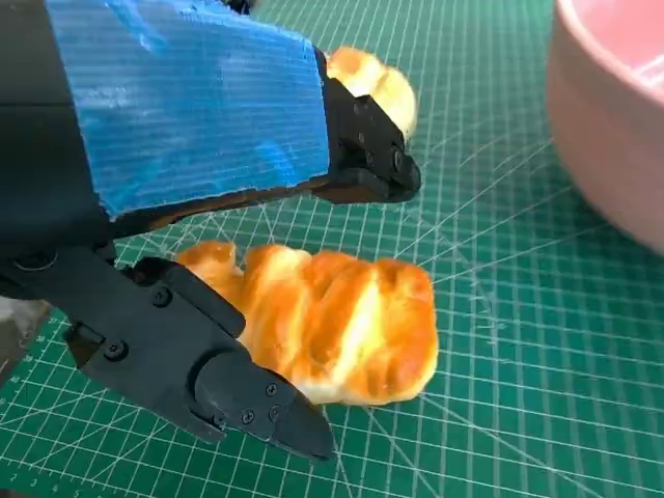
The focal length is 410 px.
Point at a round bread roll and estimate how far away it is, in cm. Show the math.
Pixel: (356, 67)
Edges: (336, 51), (416, 117)
Apparent size = sqrt((416 - 336)^2 + (117 - 51)^2) = 104 px
Actual size: about 6.1 cm
Depth = focal length * actual size / apparent size = 410 * 6.1 / 104 = 24.0 cm
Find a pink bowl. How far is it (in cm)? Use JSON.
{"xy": [624, 87], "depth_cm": 12.8}
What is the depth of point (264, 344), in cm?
15.1
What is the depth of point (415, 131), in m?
0.27
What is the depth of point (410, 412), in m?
0.17
